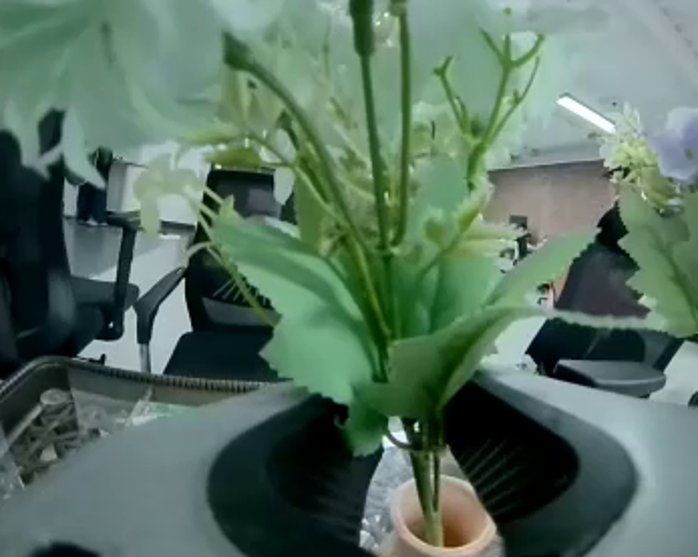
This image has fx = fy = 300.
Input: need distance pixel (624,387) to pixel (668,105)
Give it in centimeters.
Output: 378.9 cm
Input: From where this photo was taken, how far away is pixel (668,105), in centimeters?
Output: 179.5 cm
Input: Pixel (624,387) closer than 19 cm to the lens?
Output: no
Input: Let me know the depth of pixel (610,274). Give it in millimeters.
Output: 743 mm
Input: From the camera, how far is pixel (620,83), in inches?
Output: 73.0 in
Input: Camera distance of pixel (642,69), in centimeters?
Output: 153.6 cm
